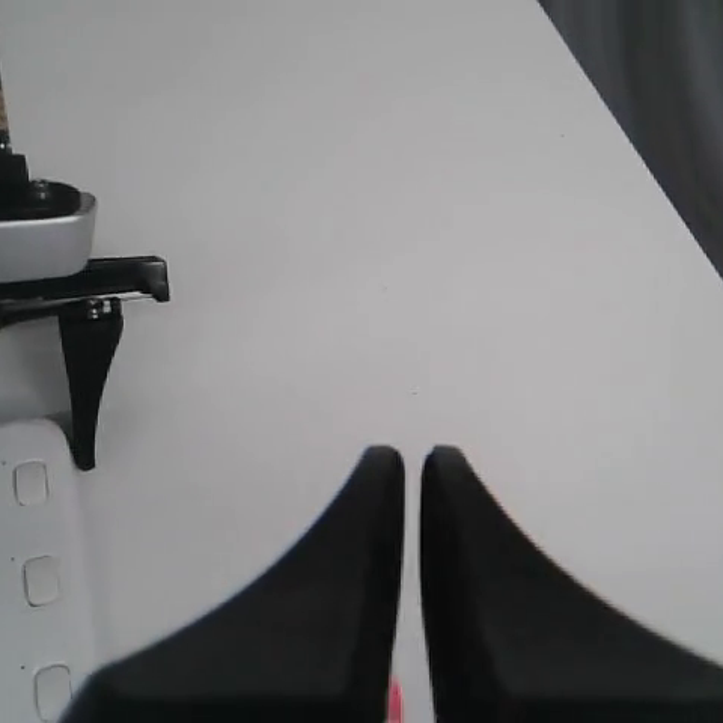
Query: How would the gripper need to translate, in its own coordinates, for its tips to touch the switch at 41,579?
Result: 5.6 inches to the left; 4.8 inches down; 5.7 inches forward
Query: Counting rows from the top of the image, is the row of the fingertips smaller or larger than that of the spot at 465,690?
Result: smaller
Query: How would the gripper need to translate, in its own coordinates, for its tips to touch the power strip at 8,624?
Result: 5.9 inches to the left; 5.2 inches down; 5.1 inches forward
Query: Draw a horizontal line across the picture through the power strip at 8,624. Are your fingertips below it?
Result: no
